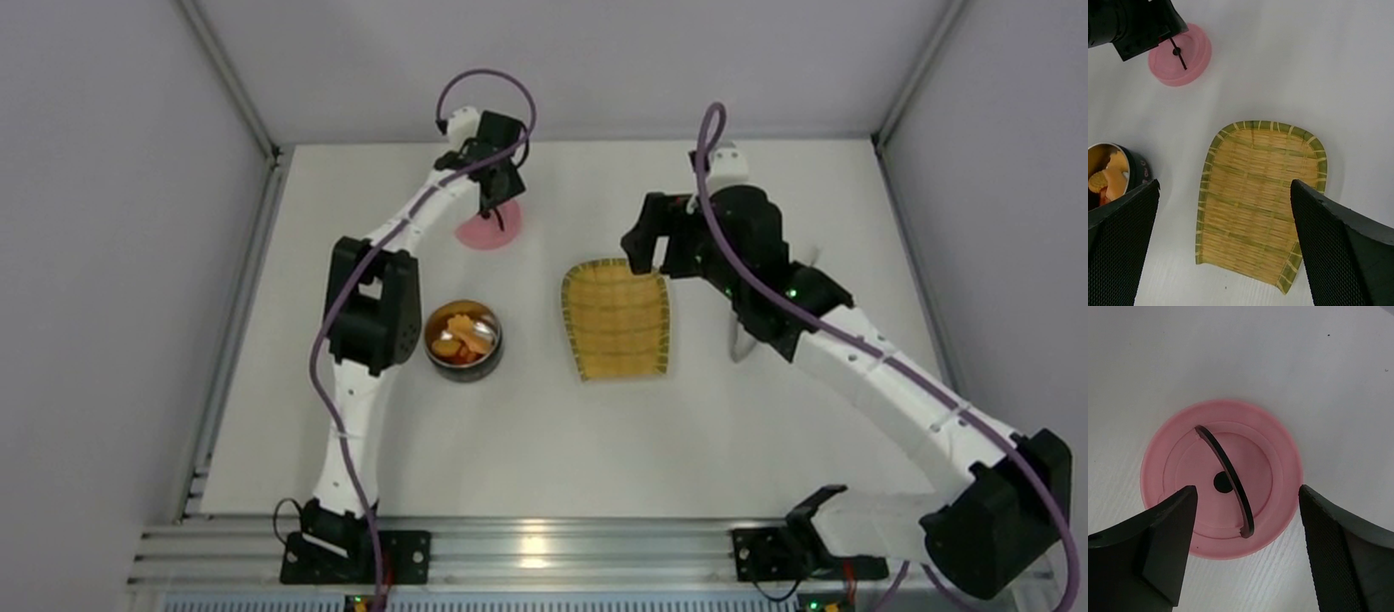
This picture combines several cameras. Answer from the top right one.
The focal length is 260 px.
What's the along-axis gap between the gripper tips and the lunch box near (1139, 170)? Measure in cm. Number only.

16

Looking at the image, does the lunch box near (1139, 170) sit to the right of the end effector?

Nope

